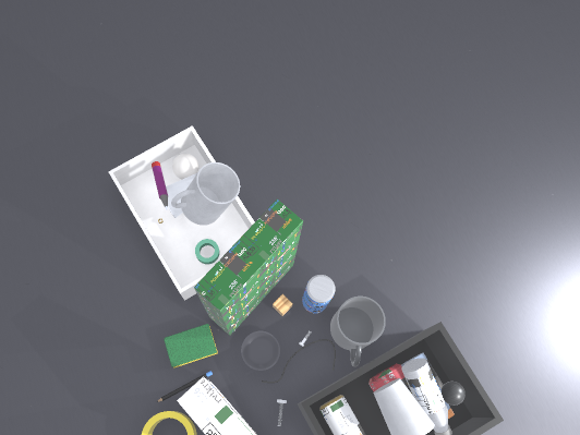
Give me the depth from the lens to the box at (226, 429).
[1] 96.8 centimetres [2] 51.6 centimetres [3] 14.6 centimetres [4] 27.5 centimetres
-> 1
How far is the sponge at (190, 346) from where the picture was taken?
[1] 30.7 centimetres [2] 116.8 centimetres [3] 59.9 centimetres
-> 2
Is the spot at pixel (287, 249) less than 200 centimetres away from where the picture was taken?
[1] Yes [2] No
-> 1
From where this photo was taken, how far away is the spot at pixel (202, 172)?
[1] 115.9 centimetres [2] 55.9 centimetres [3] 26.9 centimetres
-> 1
